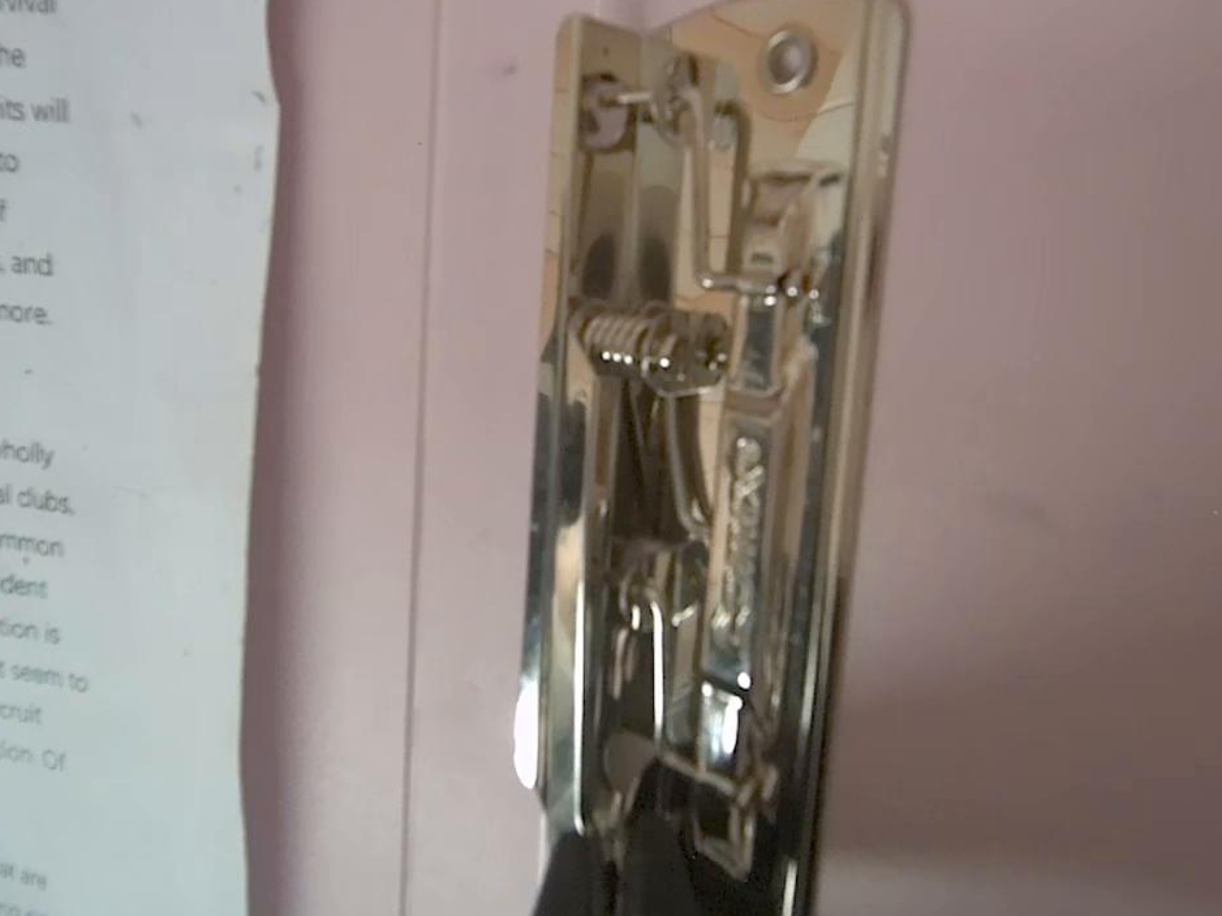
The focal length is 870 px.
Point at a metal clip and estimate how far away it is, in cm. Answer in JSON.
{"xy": [726, 123], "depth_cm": 8.6}
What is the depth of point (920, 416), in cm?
8.0
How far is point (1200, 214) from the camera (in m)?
0.067
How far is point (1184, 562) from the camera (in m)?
0.070
